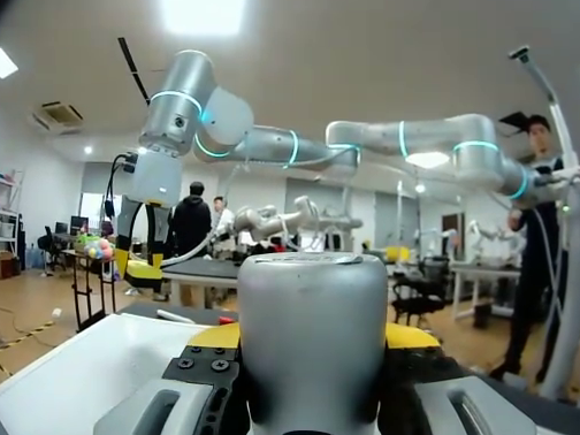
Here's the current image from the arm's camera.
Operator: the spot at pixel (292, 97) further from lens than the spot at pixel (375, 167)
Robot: No.
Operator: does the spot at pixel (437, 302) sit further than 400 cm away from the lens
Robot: No.
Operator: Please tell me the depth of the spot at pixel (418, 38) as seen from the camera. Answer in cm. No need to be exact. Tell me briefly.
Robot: It's 141 cm away.
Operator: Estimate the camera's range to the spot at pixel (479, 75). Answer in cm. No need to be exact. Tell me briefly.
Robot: Maybe 155 cm.
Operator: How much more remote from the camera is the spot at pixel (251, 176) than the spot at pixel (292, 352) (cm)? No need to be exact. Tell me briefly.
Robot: About 477 cm.
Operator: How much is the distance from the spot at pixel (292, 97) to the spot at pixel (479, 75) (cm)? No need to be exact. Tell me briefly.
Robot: Just about 211 cm.
